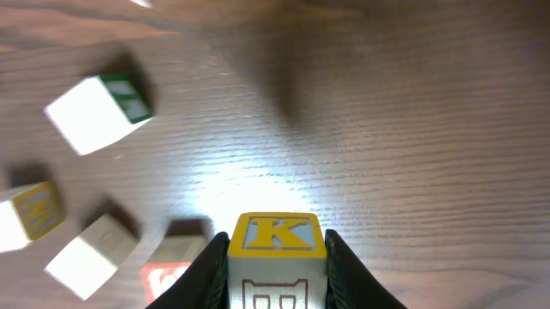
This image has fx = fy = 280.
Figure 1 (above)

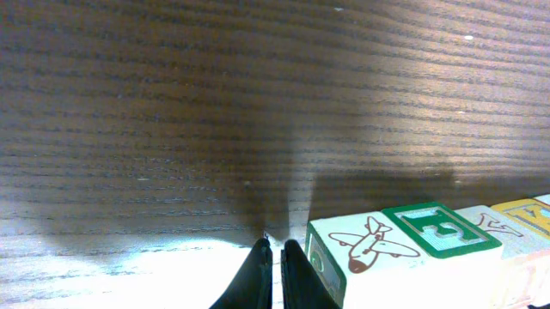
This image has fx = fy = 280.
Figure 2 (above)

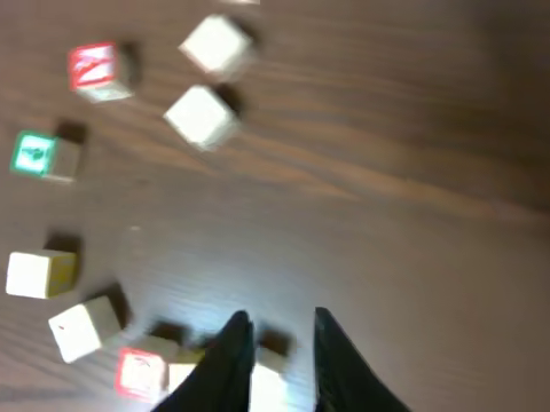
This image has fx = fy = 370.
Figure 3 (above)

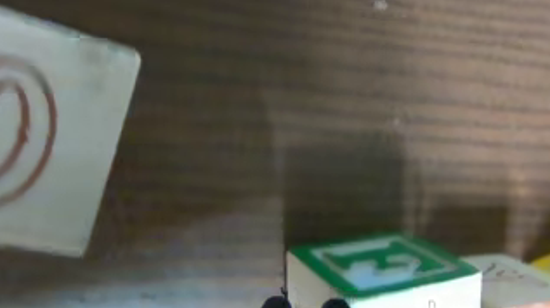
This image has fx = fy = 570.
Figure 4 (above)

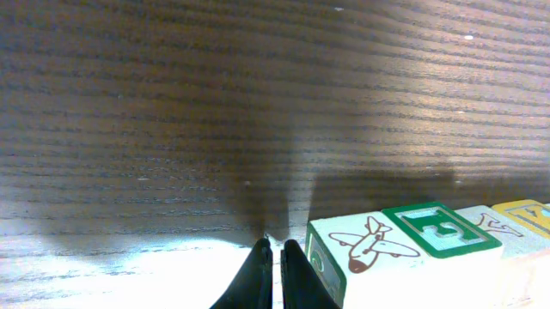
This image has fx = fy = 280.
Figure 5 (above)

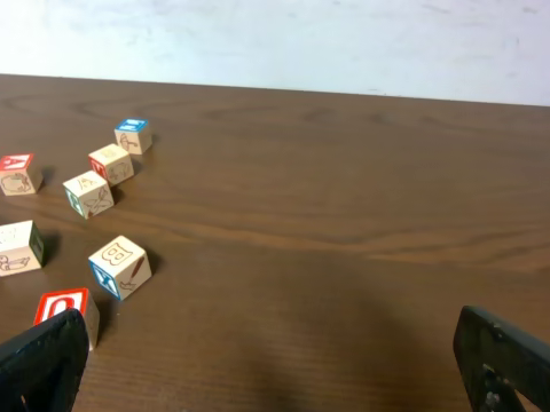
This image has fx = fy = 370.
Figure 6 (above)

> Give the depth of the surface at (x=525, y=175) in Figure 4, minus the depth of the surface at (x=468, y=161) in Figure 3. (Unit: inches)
-4.1in
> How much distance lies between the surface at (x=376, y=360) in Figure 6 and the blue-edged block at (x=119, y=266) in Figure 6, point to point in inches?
7.4in
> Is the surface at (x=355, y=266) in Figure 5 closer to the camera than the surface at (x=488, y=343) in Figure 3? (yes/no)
Yes
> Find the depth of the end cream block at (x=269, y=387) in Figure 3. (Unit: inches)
9.1in
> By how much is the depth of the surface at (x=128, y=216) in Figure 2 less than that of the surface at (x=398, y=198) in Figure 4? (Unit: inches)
2.0in
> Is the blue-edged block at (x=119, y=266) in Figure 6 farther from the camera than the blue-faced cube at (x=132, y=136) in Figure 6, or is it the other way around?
The blue-faced cube
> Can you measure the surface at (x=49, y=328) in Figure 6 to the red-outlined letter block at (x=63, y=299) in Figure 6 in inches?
7.3in
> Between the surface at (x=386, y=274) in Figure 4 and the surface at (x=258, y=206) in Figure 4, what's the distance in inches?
1.2in
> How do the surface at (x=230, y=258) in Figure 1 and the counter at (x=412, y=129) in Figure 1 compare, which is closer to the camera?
The surface at (x=230, y=258) in Figure 1
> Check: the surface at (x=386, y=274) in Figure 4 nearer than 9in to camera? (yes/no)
Yes
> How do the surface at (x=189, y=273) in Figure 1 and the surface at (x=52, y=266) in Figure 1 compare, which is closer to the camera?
The surface at (x=189, y=273) in Figure 1
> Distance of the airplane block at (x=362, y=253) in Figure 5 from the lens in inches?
3.4in
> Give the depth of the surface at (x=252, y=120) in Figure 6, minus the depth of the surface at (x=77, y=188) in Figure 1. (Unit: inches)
12.4in
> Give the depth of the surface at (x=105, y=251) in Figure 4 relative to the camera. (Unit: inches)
4.4in
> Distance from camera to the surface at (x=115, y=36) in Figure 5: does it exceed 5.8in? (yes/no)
No
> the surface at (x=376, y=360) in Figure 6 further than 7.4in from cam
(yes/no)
Yes
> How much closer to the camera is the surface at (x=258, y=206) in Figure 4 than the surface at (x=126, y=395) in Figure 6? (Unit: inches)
4.0in
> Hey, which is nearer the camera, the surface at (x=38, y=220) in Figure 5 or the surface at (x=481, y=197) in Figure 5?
The surface at (x=38, y=220) in Figure 5
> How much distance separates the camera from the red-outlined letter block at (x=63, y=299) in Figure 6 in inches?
9.4in
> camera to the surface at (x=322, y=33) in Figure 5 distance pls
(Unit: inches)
3.2in
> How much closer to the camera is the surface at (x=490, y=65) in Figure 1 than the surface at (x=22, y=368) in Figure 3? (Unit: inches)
5.2in
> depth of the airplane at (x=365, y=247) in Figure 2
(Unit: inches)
3.5in
